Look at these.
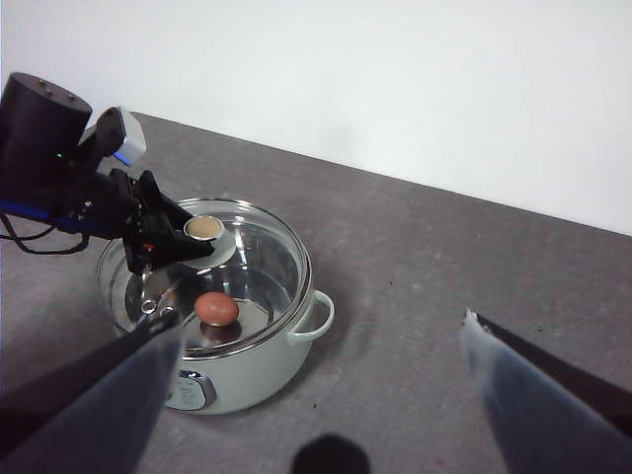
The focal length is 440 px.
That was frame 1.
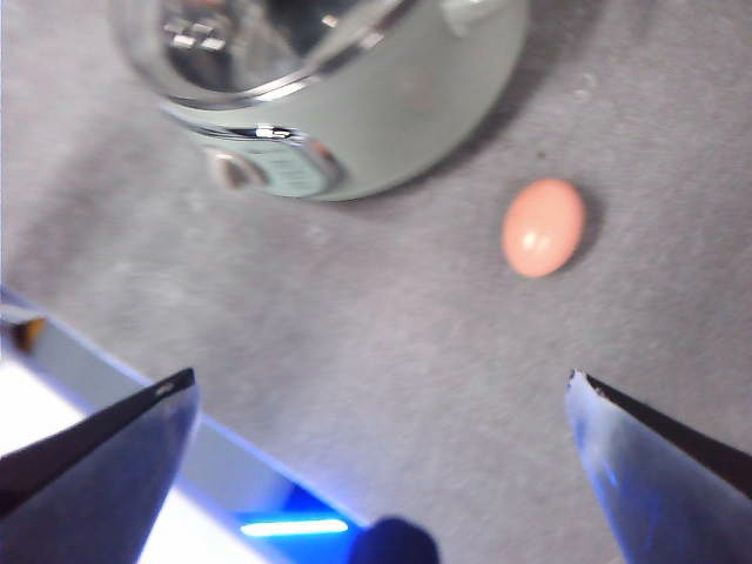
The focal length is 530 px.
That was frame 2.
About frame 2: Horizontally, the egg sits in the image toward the right.
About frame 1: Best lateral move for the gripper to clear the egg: right.
